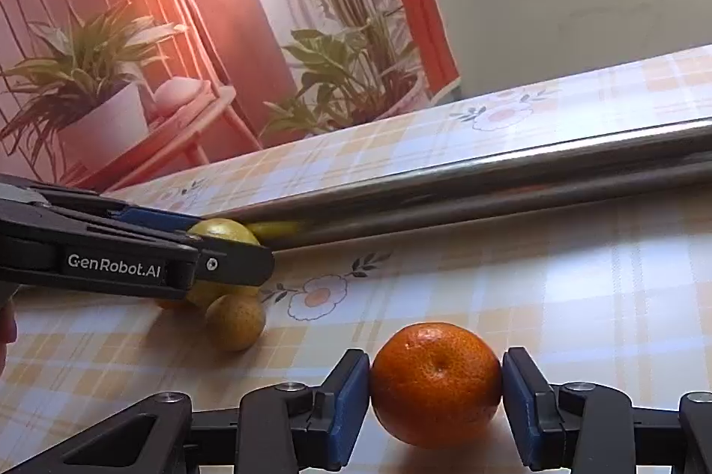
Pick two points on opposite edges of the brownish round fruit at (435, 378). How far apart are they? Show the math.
Actual size ≈ 3.3 cm
Endpoints: (435, 323), (435, 448)
Apparent size = 448 − 323 = 125 px
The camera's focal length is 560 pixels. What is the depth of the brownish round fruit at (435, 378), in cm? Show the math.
Depth = focal length × actual size ÷ apparent size = 560 × 3.3 ÷ 125 = 14.8 cm
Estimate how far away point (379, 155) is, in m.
0.359
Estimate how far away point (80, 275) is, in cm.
15.3
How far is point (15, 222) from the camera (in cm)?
13.4
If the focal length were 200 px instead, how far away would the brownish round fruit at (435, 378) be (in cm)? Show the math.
Depth = focal length × actual size ÷ apparent size = 200 × 3.3 ÷ 125 = 5.3 cm
